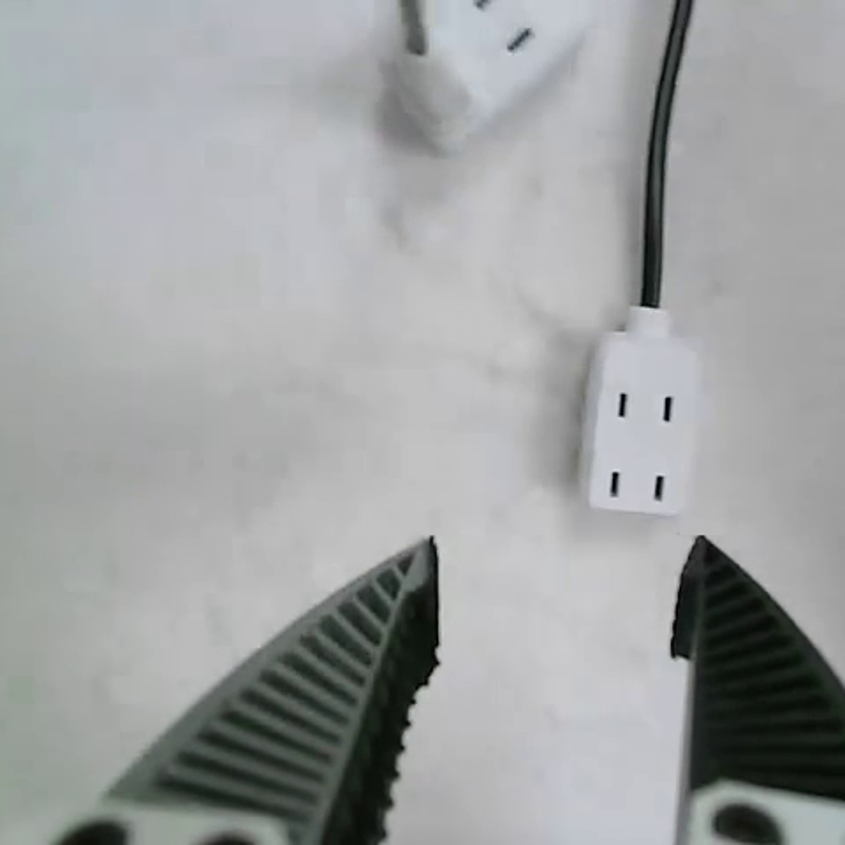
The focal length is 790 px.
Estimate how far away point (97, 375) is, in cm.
24.0
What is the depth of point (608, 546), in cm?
24.5
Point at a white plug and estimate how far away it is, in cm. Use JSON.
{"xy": [645, 382], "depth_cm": 22.7}
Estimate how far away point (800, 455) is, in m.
0.23
